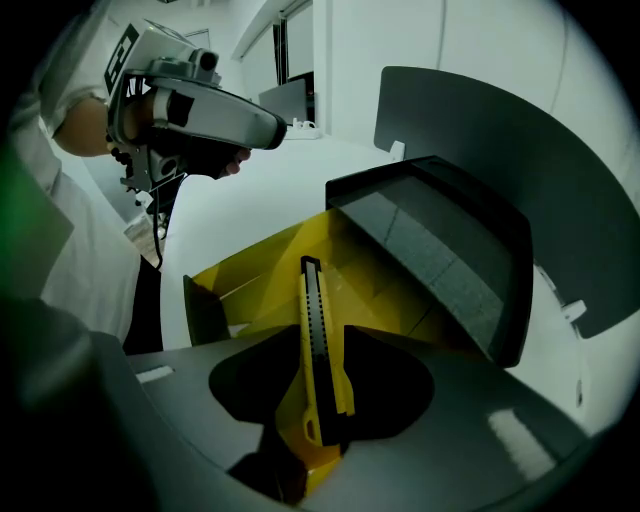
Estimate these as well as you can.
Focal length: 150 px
measured depth of the spot at <266, 179> = 12.0 inches
deeper of the spot at <310, 149> and the spot at <298, 280> = The spot at <310, 149>
the spot at <329, 164> depth (from camera) = 13.4 inches
